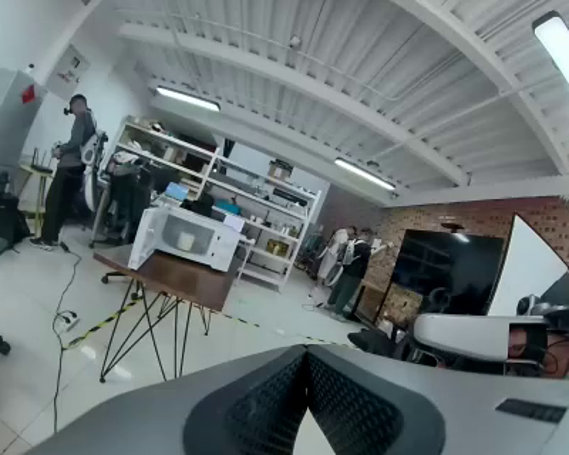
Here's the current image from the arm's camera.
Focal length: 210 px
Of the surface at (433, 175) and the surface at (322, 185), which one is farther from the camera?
The surface at (322, 185).
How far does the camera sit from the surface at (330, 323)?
About 3.11 meters.
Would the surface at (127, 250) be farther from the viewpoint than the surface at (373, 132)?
Nope.
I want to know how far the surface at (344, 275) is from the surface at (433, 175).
About 2.35 meters.
